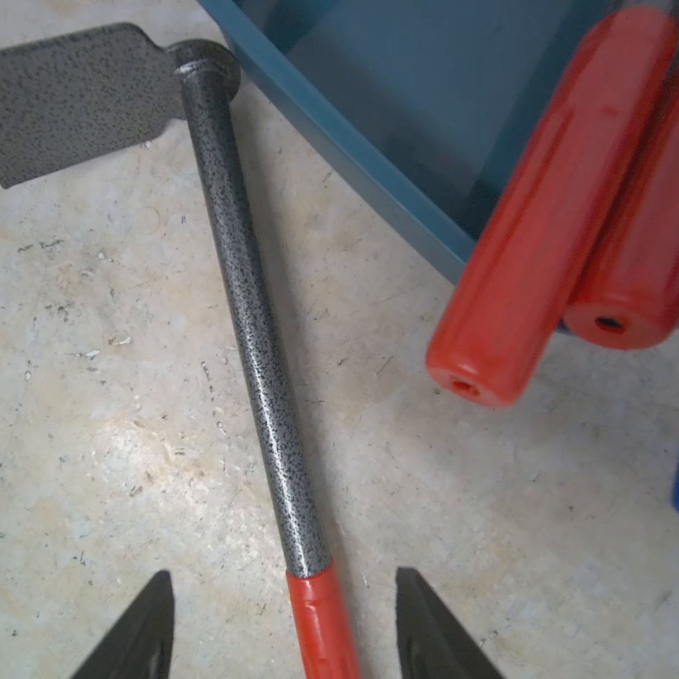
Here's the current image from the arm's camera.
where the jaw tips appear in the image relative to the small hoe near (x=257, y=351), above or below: Below.
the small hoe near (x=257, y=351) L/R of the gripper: Left.
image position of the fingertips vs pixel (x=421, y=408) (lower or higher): Lower.
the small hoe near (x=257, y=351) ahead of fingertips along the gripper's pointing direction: 9.5 centimetres.
